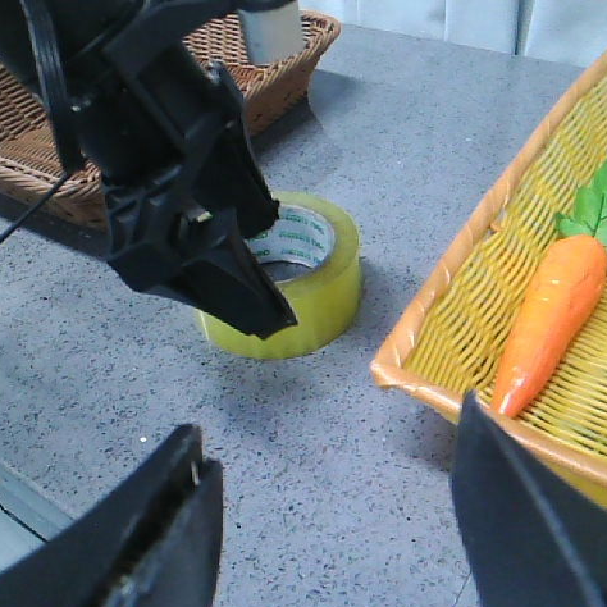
1. Determine if the toy carrot is positioned left of the end effector. Answer yes or no.
no
2. The tape: how far in front of the fingers, along the direction the hand points?
approx. 30.7 centimeters
3. What's the horizontal offset of the tape from the tool tip in this view?
left by 0.9 centimeters
4. What distance is the toy carrot from the camera at?
approx. 35.3 centimeters
